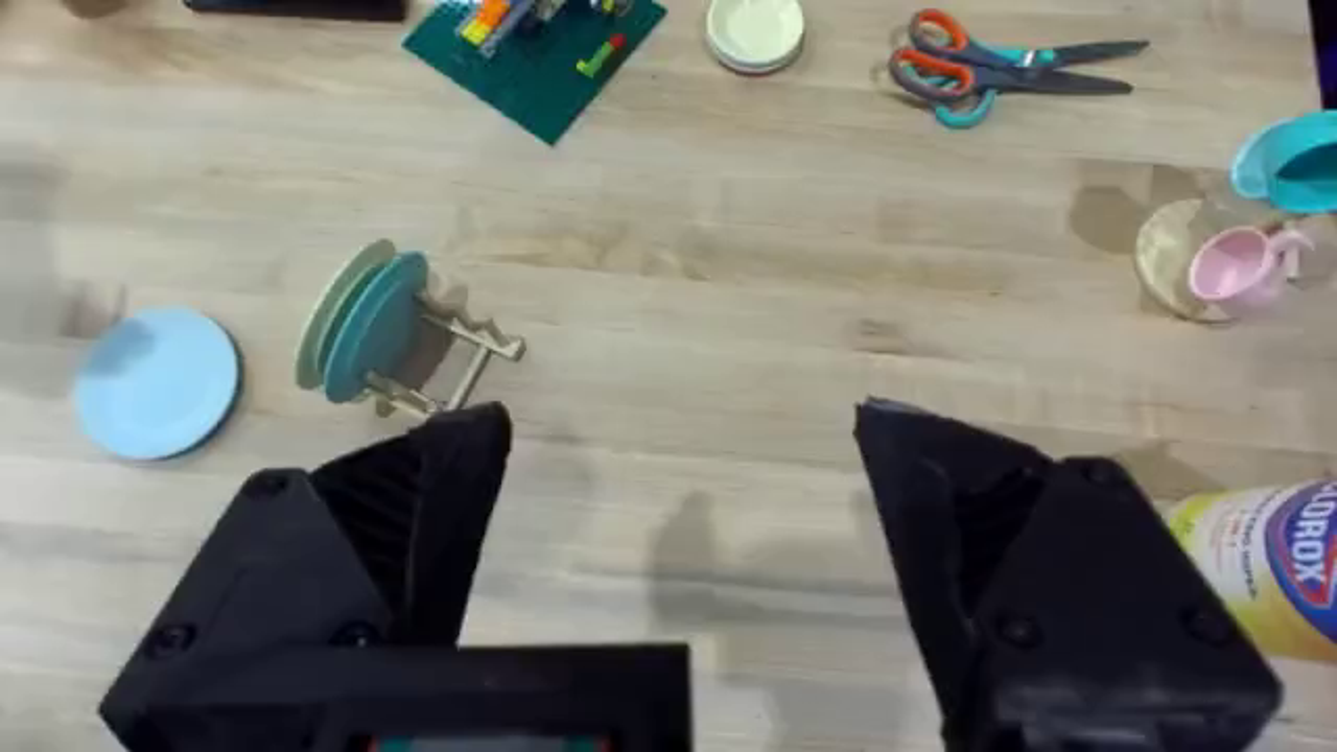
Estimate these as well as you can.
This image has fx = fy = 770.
[request] Hey, how wide's the light blue plate at (159, 372) in m? A rough figure will do.
[reply] 0.12
